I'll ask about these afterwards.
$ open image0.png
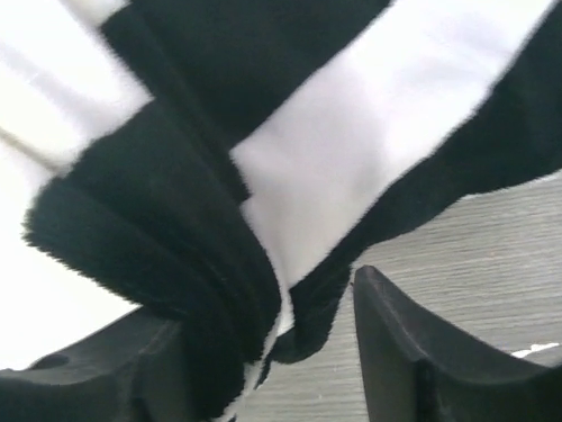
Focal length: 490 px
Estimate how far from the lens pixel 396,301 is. 0.109 m or so.
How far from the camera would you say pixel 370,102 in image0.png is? I'd say 0.158 m.
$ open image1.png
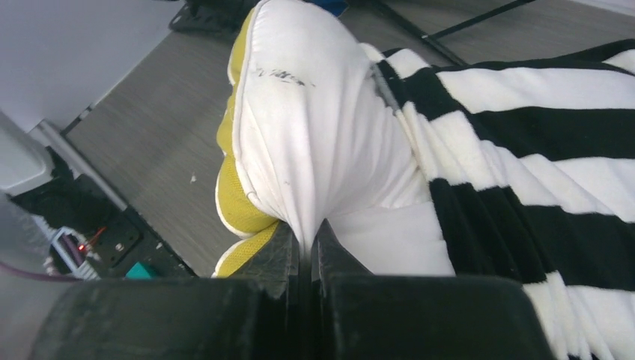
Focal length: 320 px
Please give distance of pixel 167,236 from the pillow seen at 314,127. My estimate is 0.448 m.
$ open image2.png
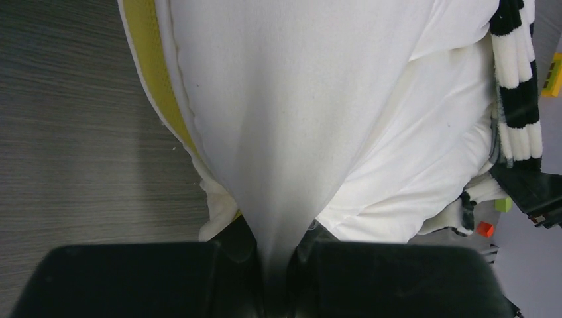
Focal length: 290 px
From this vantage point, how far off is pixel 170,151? The camera is 0.297 m from pixel 170,151.
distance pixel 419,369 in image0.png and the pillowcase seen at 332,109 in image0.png That's roughly 0.103 m.
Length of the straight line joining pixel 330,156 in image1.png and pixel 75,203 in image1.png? Around 0.479 m, point to point.
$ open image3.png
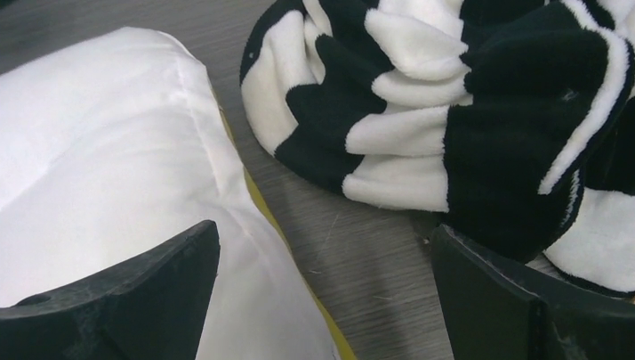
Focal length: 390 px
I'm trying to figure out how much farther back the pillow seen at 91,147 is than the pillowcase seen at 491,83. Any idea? That's about 0.028 m.
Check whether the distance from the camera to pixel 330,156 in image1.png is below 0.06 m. no
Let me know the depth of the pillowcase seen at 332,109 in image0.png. Roughly 0.159 m from the viewpoint.
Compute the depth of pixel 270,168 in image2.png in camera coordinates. Maybe 0.085 m.
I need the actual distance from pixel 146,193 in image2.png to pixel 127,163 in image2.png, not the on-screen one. The distance is about 0.037 m.
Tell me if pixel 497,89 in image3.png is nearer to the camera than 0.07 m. no
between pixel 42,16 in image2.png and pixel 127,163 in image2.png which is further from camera I think pixel 127,163 in image2.png.
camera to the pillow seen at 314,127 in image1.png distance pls That's 0.133 m.
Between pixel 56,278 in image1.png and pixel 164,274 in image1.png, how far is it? Just about 0.192 m.
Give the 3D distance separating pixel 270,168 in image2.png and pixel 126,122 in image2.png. Around 0.238 m, point to point.
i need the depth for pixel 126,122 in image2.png 0.270 m or so.
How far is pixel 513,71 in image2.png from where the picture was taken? Roughly 0.321 m from the viewpoint.
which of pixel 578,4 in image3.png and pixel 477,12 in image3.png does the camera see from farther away Pixel 477,12 in image3.png is farther.
